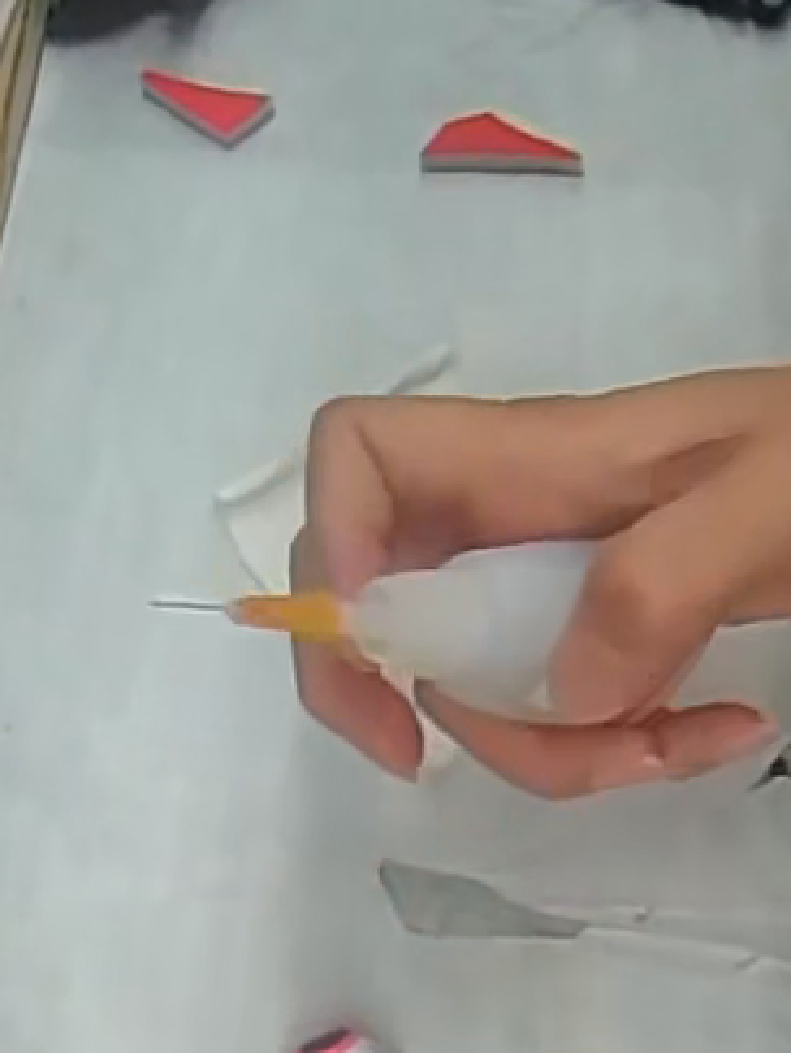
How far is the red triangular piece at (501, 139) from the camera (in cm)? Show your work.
Opposite edges: (420, 151), (582, 157)
Physical span ≈ 4.0 cm
Apparent span = √((582 − 420)² + (157 − 151)²) = 162 px
Focal length ≈ 1460 px
Distance = focal length × physical span ÷ apparent span = 1460 × 4.0 ÷ 162 = 36.0 cm
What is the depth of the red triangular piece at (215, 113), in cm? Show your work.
Opposite edges: (141, 86), (273, 113)
Physical span ≈ 3.5 cm
Apparent span = √((273 − 141)² + (113 − 86)²) = 135 px
Distance = focal length × physical span ÷ apparent span = 1460 × 3.5 ÷ 135 = 37.9 cm
